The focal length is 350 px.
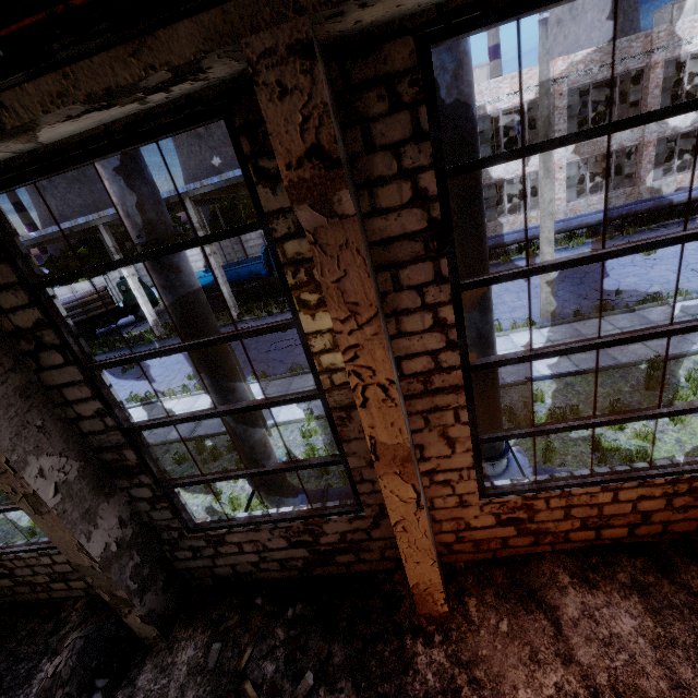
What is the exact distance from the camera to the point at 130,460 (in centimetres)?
491

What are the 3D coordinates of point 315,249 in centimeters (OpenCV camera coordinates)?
(-25, -76, 266)

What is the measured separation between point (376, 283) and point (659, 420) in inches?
308

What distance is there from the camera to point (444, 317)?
3670 millimetres

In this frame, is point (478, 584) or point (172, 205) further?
point (172, 205)

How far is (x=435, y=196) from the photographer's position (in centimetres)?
317

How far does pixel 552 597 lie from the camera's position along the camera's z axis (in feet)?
15.1

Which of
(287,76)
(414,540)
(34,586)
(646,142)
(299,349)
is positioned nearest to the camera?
(287,76)

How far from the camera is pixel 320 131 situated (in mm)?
2139

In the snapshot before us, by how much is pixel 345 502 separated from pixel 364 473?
3.12 ft

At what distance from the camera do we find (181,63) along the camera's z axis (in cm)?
205

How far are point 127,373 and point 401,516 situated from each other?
19842mm

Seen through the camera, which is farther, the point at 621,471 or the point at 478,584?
the point at 478,584

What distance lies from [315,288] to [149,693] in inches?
244

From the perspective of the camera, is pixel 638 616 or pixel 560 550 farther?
pixel 560 550

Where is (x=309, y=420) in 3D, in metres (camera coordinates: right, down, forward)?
(-1.20, 2.16, 10.53)

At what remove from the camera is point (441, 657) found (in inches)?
176

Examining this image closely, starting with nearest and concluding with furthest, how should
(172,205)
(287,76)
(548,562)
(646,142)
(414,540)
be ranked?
1. (287,76)
2. (414,540)
3. (548,562)
4. (646,142)
5. (172,205)

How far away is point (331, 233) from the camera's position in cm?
260

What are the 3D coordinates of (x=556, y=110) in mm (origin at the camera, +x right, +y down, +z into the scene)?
(10976, -12589, 18438)

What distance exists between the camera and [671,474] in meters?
4.41

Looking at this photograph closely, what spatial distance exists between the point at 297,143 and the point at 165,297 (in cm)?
354

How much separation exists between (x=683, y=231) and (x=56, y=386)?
7097 millimetres
